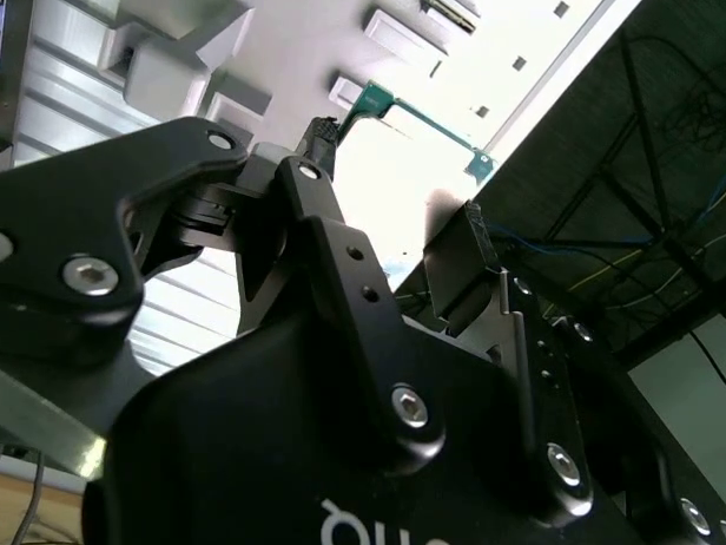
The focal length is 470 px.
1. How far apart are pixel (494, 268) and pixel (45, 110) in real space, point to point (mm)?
363
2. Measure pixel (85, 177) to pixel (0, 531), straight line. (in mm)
1333
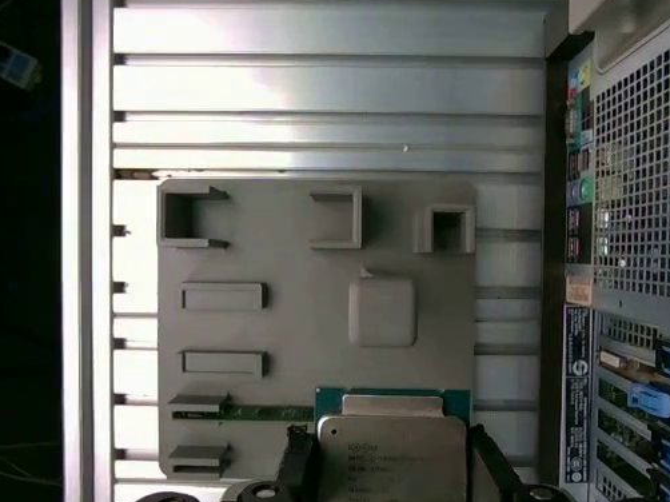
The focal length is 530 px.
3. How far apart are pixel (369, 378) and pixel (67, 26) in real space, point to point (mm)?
322
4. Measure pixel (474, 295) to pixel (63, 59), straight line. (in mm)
330
